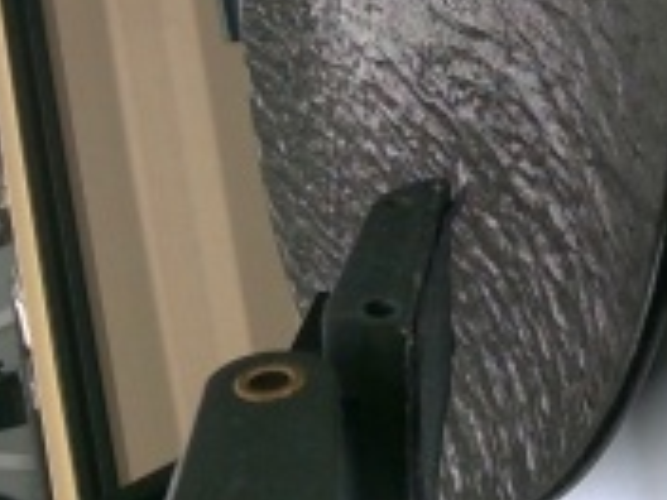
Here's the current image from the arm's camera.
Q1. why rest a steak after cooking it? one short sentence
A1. Resting helps the meat hold on to its juices when you cut it.

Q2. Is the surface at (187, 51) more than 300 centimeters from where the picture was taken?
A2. No

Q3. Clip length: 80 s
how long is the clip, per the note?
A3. 80 s

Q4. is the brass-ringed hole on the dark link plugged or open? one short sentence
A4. The brass-ringed hole looks open.

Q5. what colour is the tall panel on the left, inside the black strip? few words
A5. beige / tan

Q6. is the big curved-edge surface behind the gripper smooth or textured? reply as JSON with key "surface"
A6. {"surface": "textured"}

